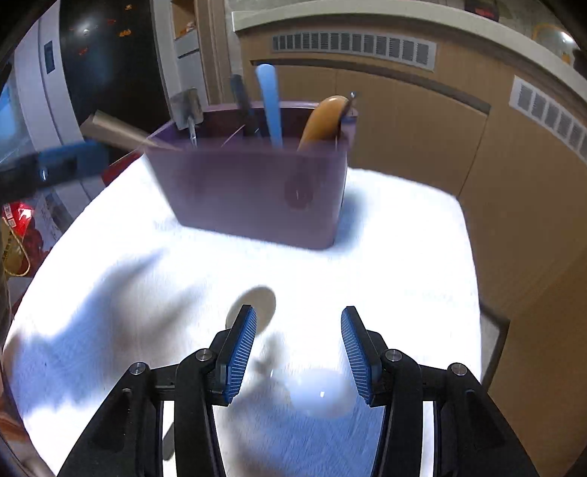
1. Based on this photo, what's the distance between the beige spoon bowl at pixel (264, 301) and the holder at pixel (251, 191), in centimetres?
~8.6 cm
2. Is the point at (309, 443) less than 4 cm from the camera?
no
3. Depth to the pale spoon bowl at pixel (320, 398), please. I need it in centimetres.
~12.5 cm
